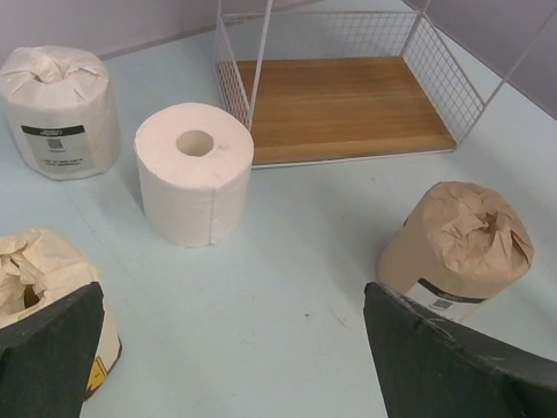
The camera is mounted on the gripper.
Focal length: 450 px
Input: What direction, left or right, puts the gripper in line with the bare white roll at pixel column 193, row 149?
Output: Left.
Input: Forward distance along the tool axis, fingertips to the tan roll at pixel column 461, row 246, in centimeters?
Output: 15.1cm.
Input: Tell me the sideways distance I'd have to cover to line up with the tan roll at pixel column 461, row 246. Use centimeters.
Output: 19.0cm right.
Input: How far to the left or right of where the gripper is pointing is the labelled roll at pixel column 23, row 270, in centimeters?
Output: 15.1cm left.
